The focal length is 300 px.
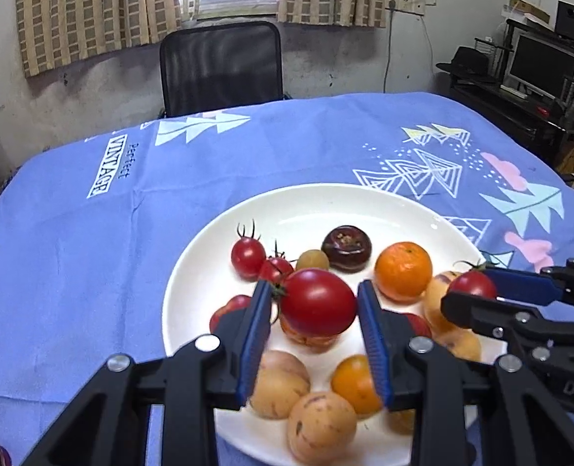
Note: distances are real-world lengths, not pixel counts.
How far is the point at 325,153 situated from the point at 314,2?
0.884m

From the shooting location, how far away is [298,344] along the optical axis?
0.680ft

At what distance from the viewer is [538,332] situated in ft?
0.266

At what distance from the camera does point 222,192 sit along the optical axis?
341mm

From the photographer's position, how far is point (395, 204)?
281 millimetres

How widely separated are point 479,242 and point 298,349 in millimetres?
219

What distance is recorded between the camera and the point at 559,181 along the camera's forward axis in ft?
1.101

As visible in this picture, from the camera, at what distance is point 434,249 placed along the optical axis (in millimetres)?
256

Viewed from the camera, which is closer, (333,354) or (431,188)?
(333,354)

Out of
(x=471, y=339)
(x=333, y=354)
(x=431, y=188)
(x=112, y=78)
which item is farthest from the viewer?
(x=112, y=78)

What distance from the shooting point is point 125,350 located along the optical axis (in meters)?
0.200

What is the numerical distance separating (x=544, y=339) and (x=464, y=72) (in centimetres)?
151.6

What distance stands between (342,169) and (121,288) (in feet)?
0.966

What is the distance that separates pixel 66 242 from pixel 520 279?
1.343 feet

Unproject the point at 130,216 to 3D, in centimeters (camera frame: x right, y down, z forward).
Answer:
(-17.8, -1.6, 31.1)

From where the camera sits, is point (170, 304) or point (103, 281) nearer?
point (170, 304)

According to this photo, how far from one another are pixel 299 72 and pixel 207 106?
501 millimetres

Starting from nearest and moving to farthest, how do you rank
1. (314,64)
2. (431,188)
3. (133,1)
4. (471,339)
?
(471,339), (431,188), (133,1), (314,64)

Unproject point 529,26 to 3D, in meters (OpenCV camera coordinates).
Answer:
(1.215, -1.035, 0.878)

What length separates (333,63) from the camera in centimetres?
121.5

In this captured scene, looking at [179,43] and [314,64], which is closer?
[179,43]

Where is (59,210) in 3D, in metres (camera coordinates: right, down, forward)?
(-0.305, -0.023, 0.319)

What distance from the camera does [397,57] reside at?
122.9cm
